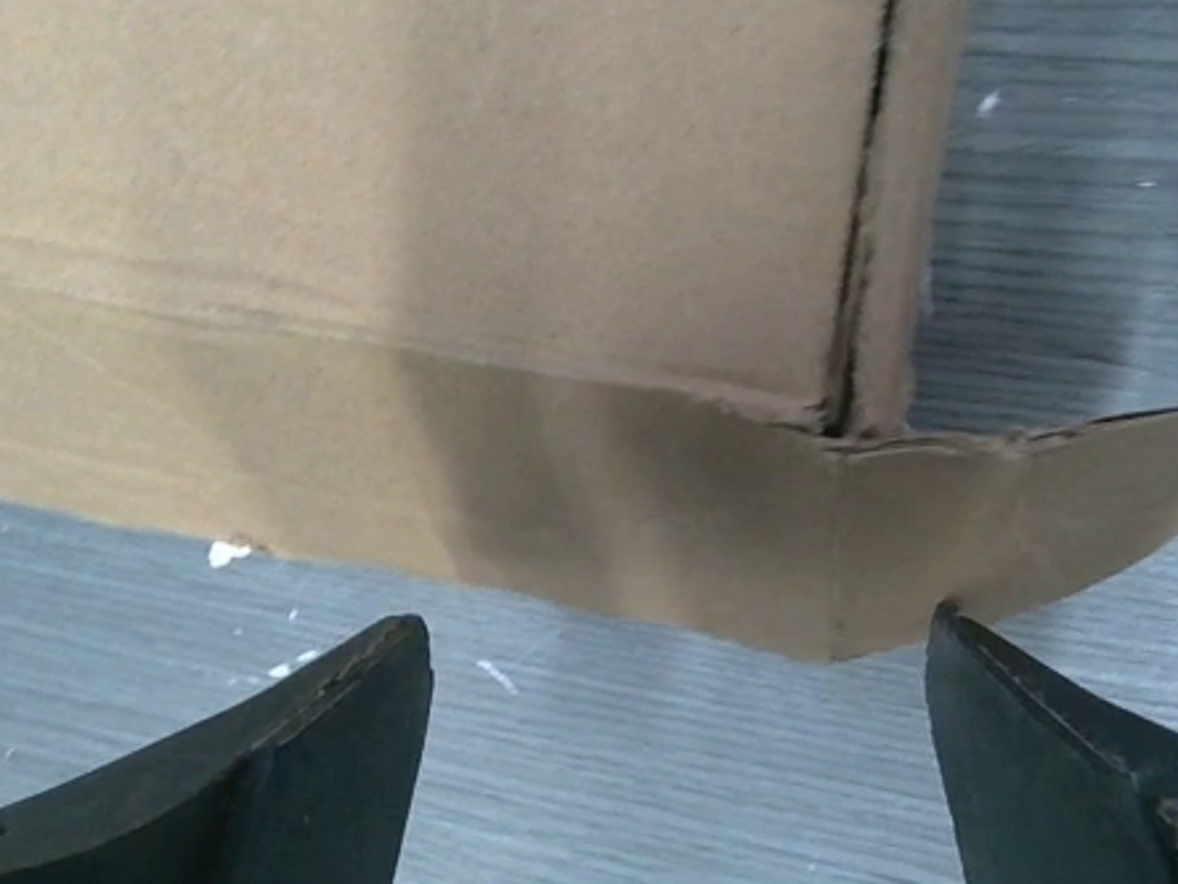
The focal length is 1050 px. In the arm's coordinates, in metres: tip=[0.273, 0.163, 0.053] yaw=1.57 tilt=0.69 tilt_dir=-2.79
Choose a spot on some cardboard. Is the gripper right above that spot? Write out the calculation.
Cardboard: at (436, 219)
Spot straight below the gripper: (735, 555)
Gap right in the picture ≈ -0.019 m
Gap up in the picture ≈ 0.057 m
Picture right, in the arm's axes = (cos(yaw), sin(yaw)) = (cos(1.57), sin(1.57)) = (0.001, 1.000)
Picture up, in the arm's axes = (-sin(yaw), cos(yaw)) = (-1.000, 0.001)
Move = gap right · picture right + gap up · picture up = -0.019 · (0.001, 1.000) + 0.057 · (-1.000, 0.001) = (-0.057, -0.019) m
Target = tip + move = (0.273, 0.163) + (-0.057, -0.019) = (0.216, 0.144) m
Distance to move = √((-0.057)² + (-0.019)²) = 0.060 m
Lined up (within 0.02 m)? 0.060 ≥ 0.02, so no
